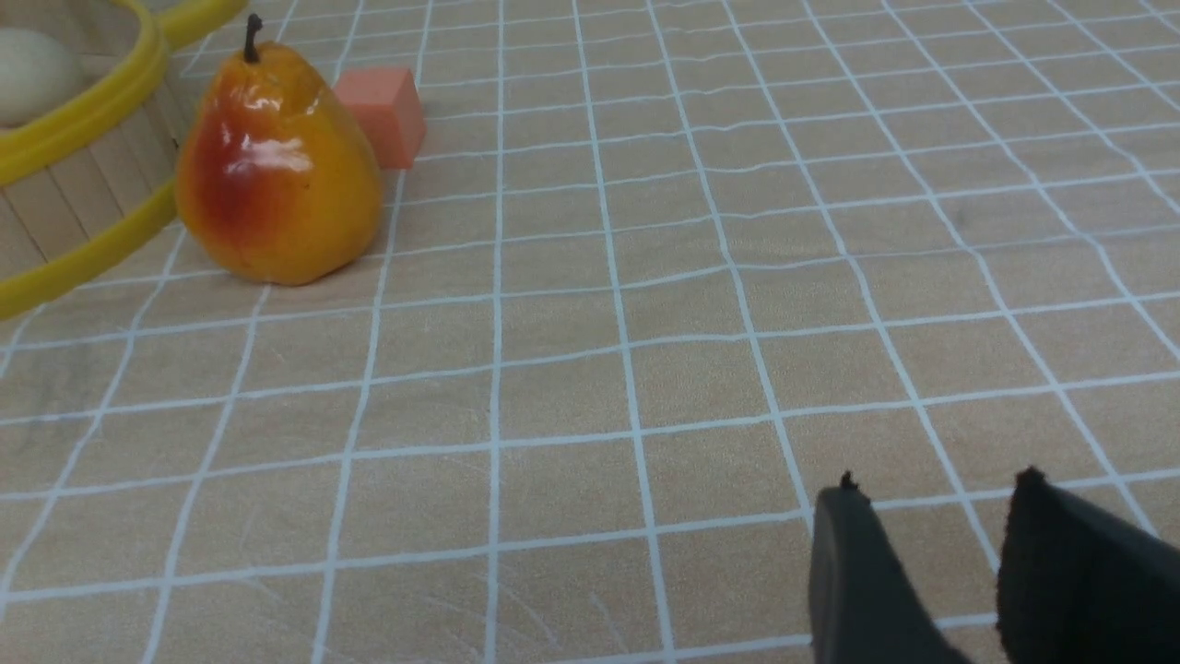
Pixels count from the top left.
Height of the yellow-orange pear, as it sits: 85 mm
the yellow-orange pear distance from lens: 316 mm
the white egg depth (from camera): 390 mm
